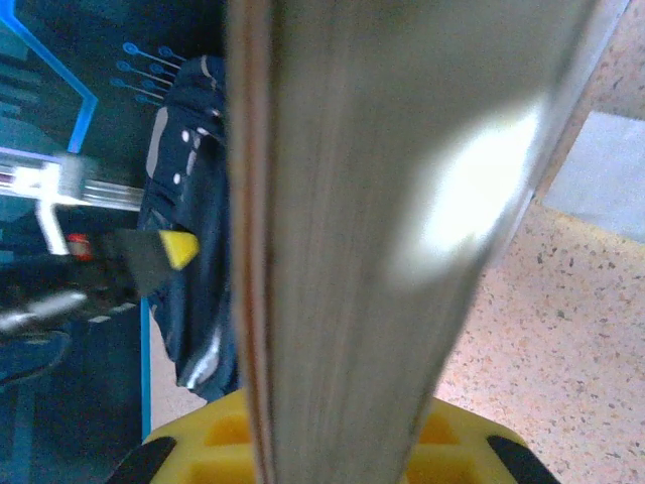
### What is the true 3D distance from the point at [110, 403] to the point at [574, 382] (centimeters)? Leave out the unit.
79.6

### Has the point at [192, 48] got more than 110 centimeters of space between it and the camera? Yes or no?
No

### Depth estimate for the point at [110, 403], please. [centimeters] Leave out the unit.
74.4

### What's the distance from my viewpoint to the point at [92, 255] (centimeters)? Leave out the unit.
28.9

